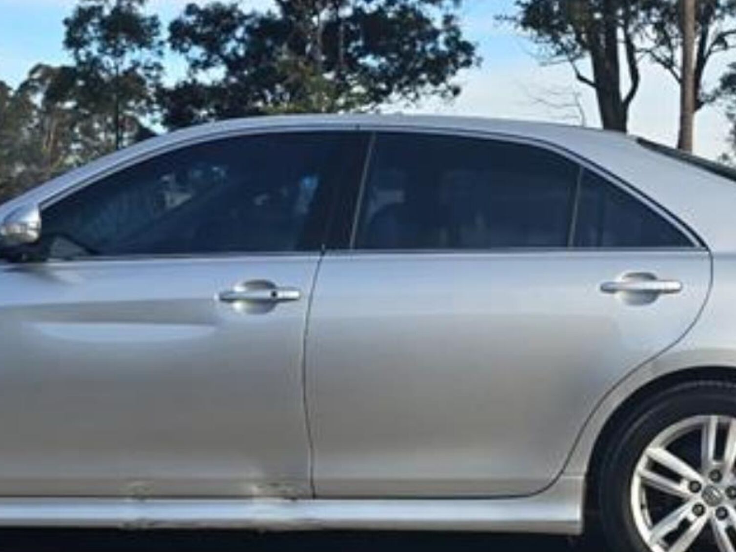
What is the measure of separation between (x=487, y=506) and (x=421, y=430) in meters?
0.34

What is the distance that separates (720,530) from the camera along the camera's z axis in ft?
15.9

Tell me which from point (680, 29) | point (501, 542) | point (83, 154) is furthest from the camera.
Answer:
point (83, 154)

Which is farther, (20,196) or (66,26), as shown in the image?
(66,26)

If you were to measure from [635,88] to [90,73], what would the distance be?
17023 millimetres

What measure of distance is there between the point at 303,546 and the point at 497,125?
5.83 ft

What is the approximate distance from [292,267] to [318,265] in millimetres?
86

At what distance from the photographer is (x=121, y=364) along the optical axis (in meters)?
5.03

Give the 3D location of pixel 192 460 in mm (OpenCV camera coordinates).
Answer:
(-588, 620, 5018)

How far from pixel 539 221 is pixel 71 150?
70034mm

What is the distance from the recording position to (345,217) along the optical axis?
17.0 feet

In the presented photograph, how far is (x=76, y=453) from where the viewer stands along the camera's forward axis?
16.6 feet

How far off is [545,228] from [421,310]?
537 mm

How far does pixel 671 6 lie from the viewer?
33.4m

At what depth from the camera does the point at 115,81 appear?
44366mm

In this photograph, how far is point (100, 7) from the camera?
1740 inches

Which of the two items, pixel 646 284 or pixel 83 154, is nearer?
pixel 646 284

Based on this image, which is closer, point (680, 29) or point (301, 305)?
point (301, 305)

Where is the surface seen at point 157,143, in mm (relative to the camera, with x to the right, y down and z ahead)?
(-745, -467, 5335)

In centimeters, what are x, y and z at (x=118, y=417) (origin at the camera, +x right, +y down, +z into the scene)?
(-84, 48, 503)

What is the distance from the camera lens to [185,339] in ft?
16.5

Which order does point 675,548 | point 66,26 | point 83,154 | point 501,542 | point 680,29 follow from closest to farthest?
point 675,548
point 501,542
point 680,29
point 66,26
point 83,154

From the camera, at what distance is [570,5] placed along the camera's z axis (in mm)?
33374
